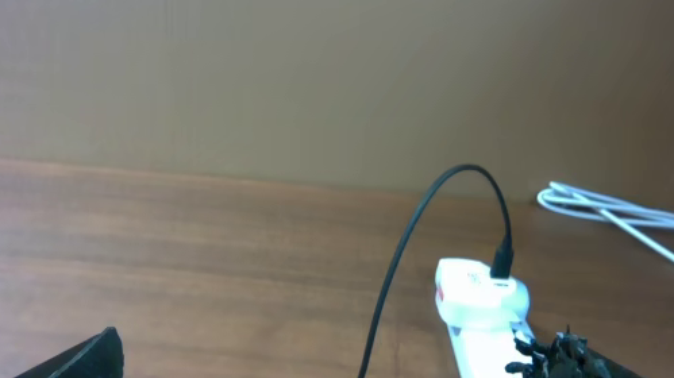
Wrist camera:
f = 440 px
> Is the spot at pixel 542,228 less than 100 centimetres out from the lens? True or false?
true
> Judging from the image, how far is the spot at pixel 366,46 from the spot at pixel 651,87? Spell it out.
thirty-eight centimetres
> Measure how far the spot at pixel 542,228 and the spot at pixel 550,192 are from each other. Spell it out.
eight centimetres
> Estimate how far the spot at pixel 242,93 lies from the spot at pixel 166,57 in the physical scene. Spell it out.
eleven centimetres
